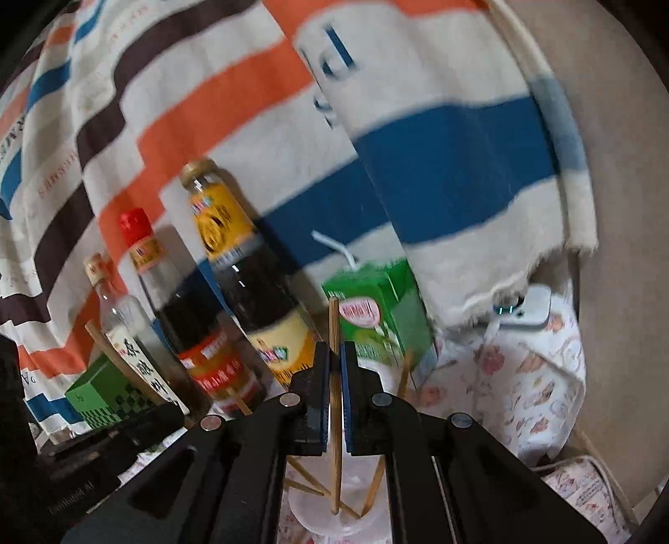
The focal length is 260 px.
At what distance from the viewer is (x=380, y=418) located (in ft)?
0.248

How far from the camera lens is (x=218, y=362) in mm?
237

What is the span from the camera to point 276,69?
163 mm

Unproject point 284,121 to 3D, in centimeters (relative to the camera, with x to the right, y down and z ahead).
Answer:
(-4.3, -13.6, 18.4)

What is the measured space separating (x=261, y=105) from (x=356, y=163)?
0.099 m

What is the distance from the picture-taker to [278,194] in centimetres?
20.8

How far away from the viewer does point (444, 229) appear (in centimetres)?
11.8

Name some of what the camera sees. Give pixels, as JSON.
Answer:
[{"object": "clear plastic cup", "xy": [310, 517]}]

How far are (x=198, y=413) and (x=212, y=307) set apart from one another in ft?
0.509

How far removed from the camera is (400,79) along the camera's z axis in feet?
0.299

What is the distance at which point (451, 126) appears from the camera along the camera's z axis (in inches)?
3.90

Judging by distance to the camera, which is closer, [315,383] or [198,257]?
[315,383]

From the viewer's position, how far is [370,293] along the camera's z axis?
17.8 centimetres

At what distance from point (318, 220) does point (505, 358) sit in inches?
8.21

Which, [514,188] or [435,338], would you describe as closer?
[514,188]

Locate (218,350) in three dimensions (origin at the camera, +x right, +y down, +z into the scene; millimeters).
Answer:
(-120, 71, 240)

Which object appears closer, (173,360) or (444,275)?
(444,275)

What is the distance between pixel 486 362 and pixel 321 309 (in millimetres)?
168
